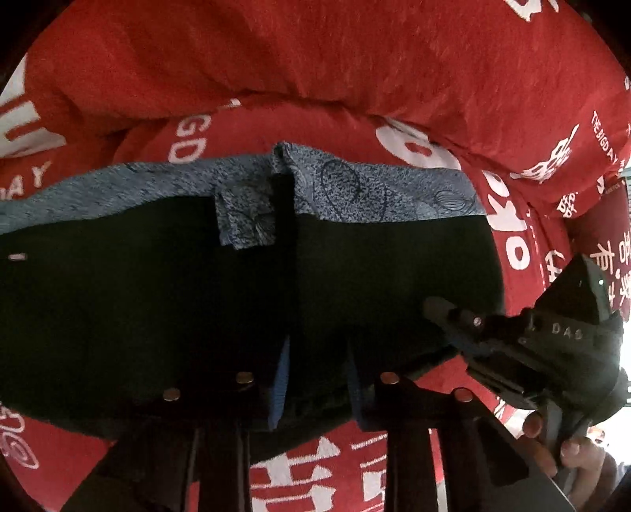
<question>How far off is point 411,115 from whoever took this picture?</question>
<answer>8.5 in</answer>
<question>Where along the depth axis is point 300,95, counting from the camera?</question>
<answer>7.6 in</answer>
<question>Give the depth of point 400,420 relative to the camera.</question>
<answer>2.4 in</answer>
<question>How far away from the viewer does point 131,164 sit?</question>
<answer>5.0 in</answer>
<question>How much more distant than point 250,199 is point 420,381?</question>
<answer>2.0 in</answer>
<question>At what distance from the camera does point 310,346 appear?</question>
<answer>5.3 in</answer>
